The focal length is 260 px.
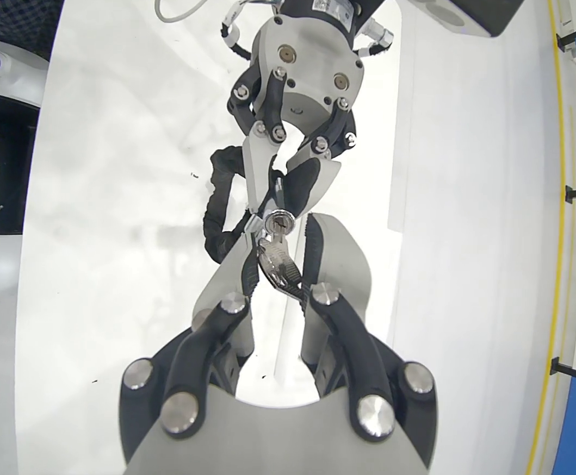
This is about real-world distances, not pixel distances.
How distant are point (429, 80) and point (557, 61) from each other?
1.706 meters

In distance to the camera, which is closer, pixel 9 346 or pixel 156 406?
pixel 156 406

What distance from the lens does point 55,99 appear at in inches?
12.96

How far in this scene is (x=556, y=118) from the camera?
75.85 inches

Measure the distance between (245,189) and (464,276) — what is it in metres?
1.630

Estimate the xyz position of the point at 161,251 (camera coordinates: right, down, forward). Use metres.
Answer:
(-0.193, 0.021, 0.392)

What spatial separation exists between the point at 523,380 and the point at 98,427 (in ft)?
8.888

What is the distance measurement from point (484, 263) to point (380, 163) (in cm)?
156.2

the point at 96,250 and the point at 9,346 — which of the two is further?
the point at 9,346

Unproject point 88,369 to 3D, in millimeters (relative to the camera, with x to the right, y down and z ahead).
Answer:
(-288, 190, 361)

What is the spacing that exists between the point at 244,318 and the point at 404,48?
177.2 centimetres

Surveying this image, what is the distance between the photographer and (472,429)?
64.74 inches

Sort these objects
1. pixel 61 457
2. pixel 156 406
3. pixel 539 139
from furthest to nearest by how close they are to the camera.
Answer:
pixel 539 139, pixel 61 457, pixel 156 406

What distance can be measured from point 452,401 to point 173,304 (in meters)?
1.890

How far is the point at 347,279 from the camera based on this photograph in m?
0.094

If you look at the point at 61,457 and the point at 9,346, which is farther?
the point at 9,346

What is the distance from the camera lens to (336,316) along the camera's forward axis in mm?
80

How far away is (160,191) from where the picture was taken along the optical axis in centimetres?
38.7

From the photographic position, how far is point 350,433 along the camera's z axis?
0.055 m

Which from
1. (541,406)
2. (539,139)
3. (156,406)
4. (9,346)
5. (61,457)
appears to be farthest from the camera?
(541,406)

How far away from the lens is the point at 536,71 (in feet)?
6.041

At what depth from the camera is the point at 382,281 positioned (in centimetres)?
50.4

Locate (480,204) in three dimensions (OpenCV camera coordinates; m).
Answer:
(1.209, -0.210, 1.596)
